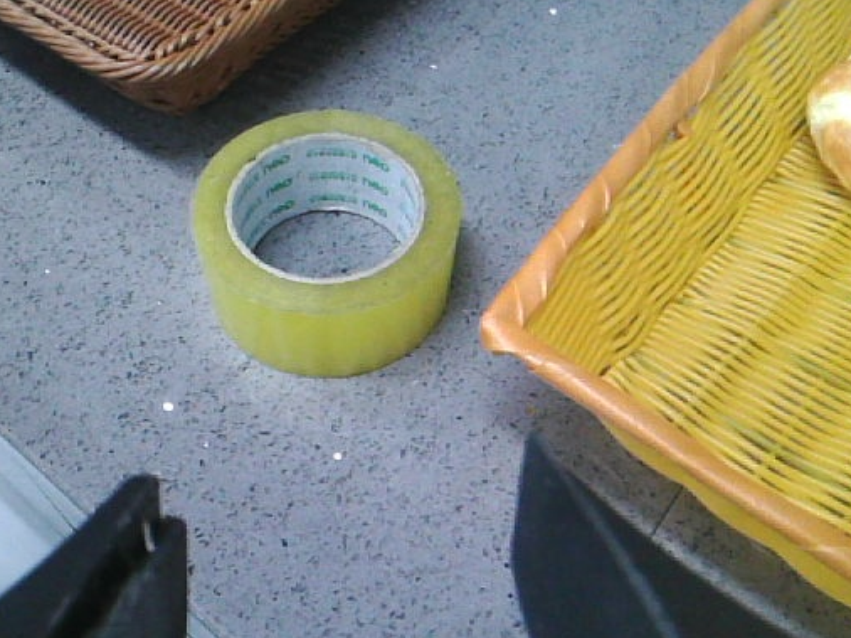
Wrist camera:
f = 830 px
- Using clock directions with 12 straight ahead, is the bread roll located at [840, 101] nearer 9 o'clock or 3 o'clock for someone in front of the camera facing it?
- 9 o'clock
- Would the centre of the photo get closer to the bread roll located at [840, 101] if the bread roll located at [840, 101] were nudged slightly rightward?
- no
